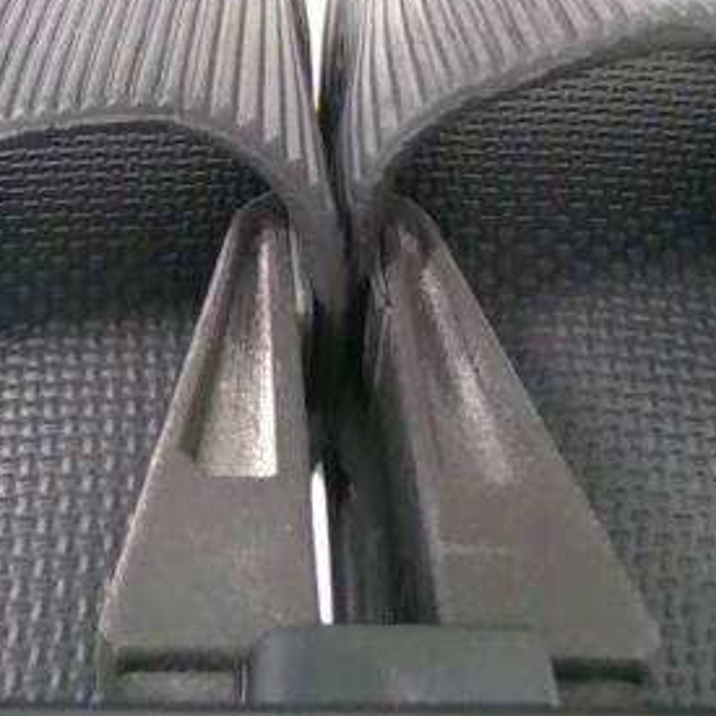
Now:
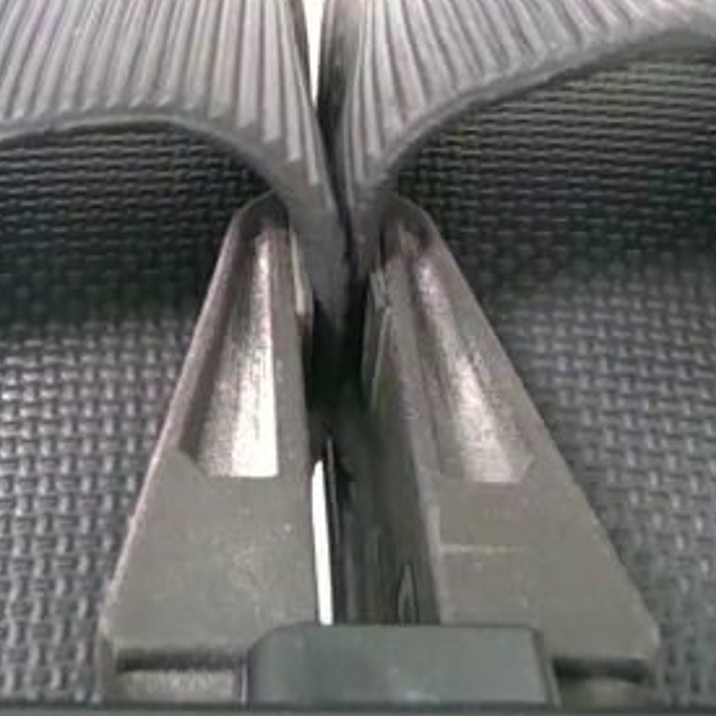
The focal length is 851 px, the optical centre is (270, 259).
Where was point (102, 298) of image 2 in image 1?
moved
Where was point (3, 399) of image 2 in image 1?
moved
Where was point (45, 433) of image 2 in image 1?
moved
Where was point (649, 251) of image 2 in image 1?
moved
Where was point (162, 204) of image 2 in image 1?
moved
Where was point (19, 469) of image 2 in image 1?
moved
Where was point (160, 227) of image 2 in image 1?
moved
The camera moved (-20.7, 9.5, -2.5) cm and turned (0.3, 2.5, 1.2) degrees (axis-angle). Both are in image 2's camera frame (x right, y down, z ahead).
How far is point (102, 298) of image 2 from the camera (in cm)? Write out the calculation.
Same point in image 1: it moved, so can't triangulate
Depth by eye ≈ 11.7 cm
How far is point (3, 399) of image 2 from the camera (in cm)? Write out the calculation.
Same point in image 1: it moved, so can't triangulate
Depth by eye ≈ 11.0 cm
